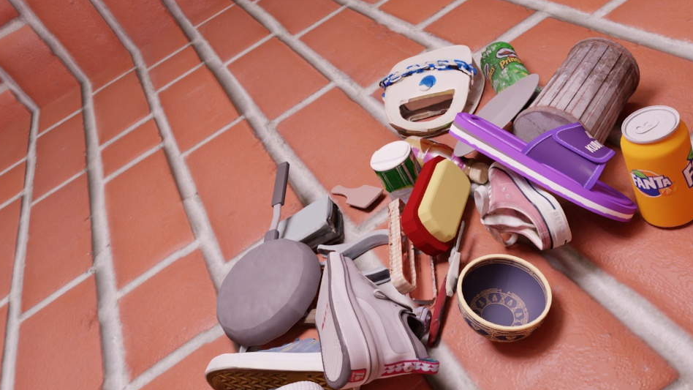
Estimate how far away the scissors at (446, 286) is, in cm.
88.9
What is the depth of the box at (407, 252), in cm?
96.6
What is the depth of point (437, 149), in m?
1.079
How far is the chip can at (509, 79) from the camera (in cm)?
119.5
